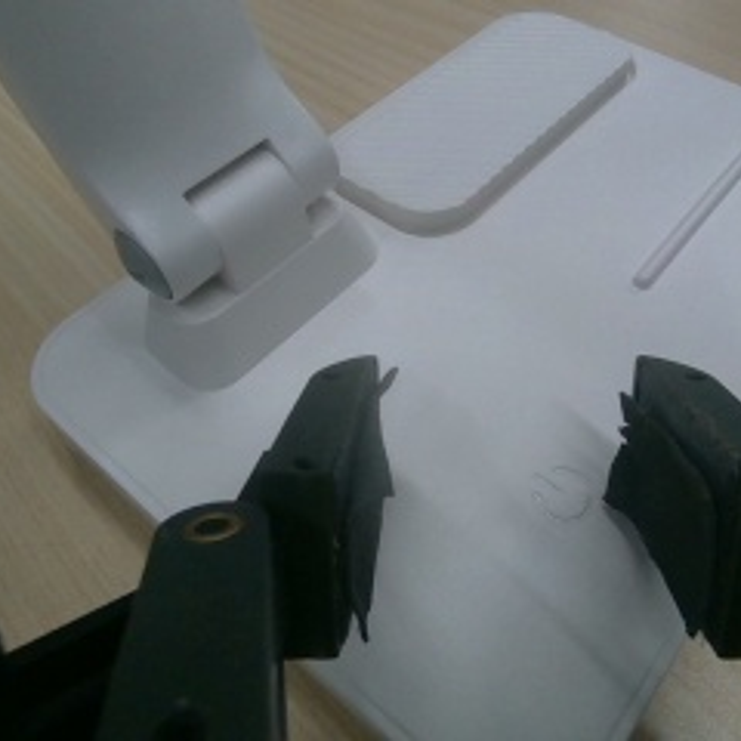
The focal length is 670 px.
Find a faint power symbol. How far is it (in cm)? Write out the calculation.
Position in the image: (566, 492)
Opposite edges: (532, 494), (597, 494)
Size in pixels = 597 - 532 = 65 px
Real size ≈ 1.1 cm
Distance = focal length * real size / size in pixels = 670 * 1.1 / 65 = 11.3 cm
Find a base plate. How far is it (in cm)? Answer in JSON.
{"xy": [523, 643], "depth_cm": 9.7}
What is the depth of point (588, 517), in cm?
10.8
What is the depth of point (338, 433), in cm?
7.6
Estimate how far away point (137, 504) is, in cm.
11.1
